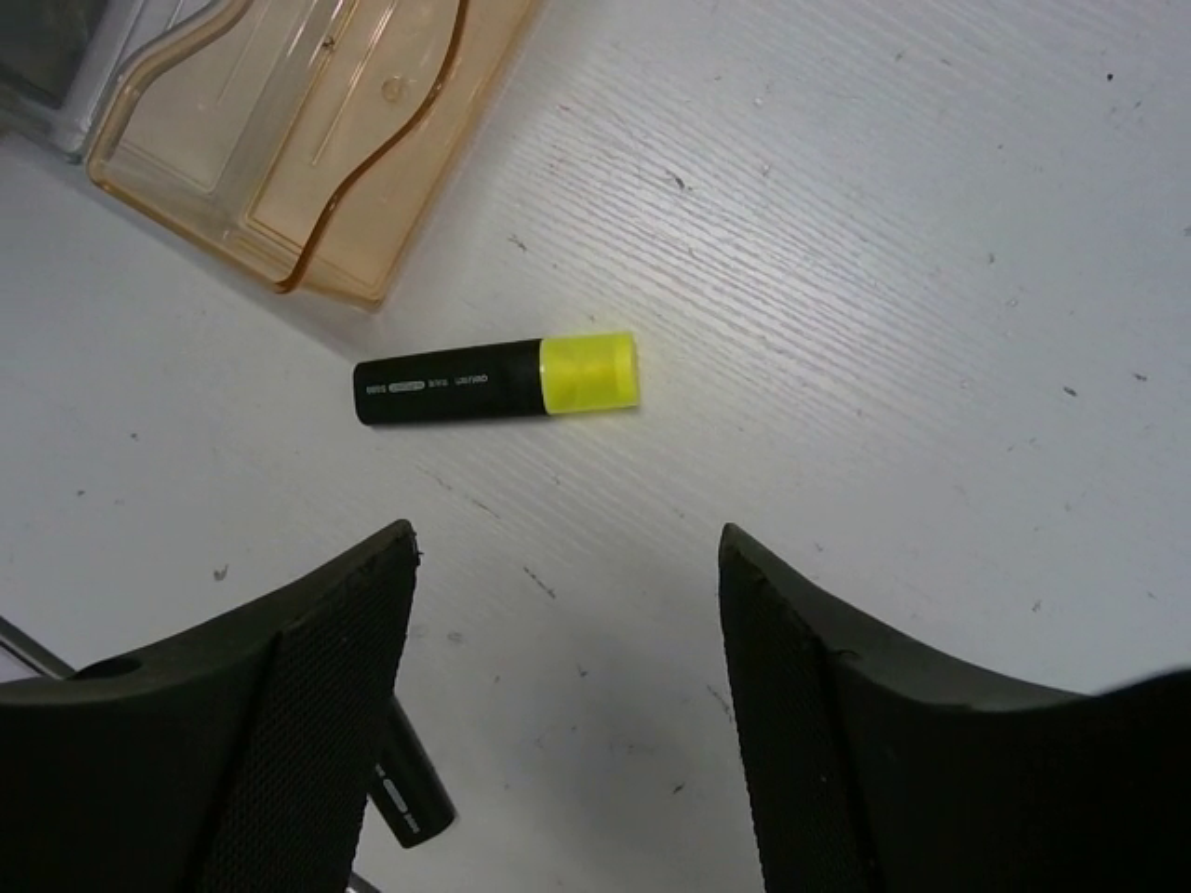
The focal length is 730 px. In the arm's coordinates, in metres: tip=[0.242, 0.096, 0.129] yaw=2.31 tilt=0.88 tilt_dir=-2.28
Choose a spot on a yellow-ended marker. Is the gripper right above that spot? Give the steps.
Yellow-ended marker: pixel (548, 376)
Where the gripper would land: (627, 499)
Offset right in the image ~ -0.025 m
Offset up in the image ~ 0.043 m
Image right, in the arm's axes = (cos(yaw), sin(yaw)) = (cos(2.31), sin(2.31)) = (-0.674, 0.739)
Image up, in the arm's axes = (-sin(yaw), cos(yaw)) = (-0.739, -0.674)
Move = offset right * image right + offset up * image up = -0.025 * (-0.674, 0.739) + 0.043 * (-0.739, -0.674) = (-0.015, -0.047) m
Target = tip + move = (0.242, 0.096) + (-0.015, -0.047) = (0.227, 0.049) m
Length of the move = sqrt((-0.015)**2 + (-0.047)**2) = 0.049 m
Lined up (within 0.02 m)? 0.049 >= 0.02, so no
